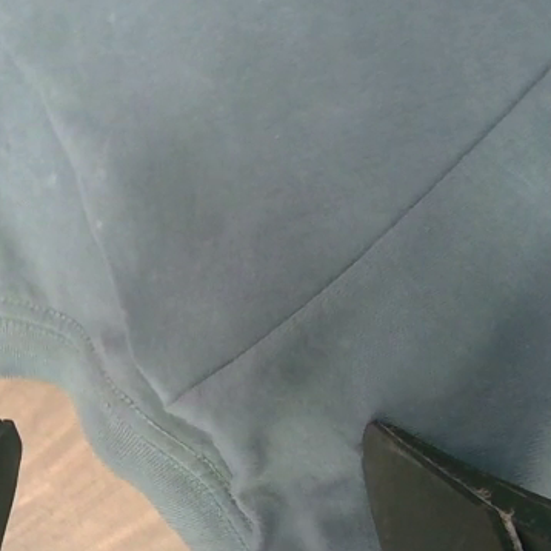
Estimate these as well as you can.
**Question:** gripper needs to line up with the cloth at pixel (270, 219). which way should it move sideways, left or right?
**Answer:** right

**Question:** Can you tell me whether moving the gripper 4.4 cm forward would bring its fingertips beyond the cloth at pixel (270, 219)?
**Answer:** yes

